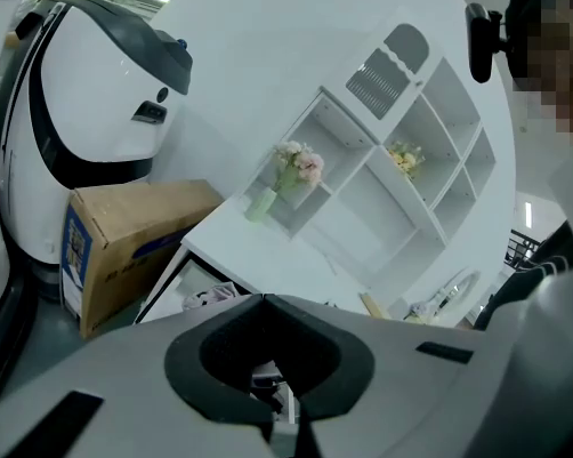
Is the spot at (268, 265) less than 20cm away from where the picture was taken?

No.

How long would a straight line from the spot at (299, 224) to the spot at (219, 193) be? I need it in centimeters. A rough figure will do. Leave out the unit.

44

What's the camera-distance offset of the spot at (144, 292) beyond the spot at (196, 313)? I need it in centimeters. A rough figure will do. Leave out the unit.

59

Report the depth value at the spot at (137, 175). I need it in centimeters. A rough figure will do. Leave out the unit.

54

For this image, determine the depth of the spot at (299, 224). I need it in centimeters. A rough figure will do. Leave out the unit.

75

I'd like the distance from the camera to the spot at (396, 242). I need it in centimeters. A rough figure will do. Leave out the unit.

106

